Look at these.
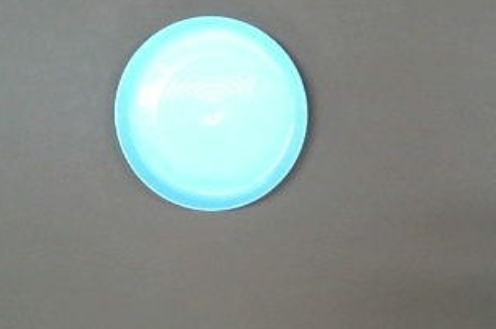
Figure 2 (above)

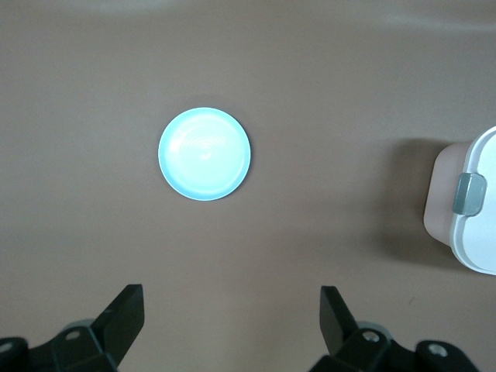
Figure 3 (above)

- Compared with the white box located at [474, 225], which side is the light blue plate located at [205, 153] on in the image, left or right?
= left
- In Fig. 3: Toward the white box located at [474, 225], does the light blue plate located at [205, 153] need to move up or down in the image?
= down
